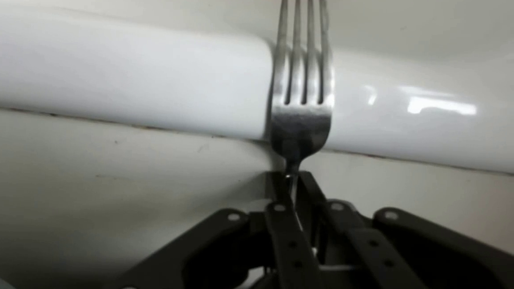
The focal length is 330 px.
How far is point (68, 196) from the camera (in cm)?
17.5
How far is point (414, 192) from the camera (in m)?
0.171
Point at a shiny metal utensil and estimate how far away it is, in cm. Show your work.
Location: (303, 75)
Opposite edges: (271, 96), (333, 99)
Span in pixels = √((333 - 271)² + (99 - 96)²) = 62 px
True span ≈ 2.6 cm
Distance = focal length × true span / span in pixels = 330 × 2.6 / 62 = 13.8 cm
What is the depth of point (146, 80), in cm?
13.6
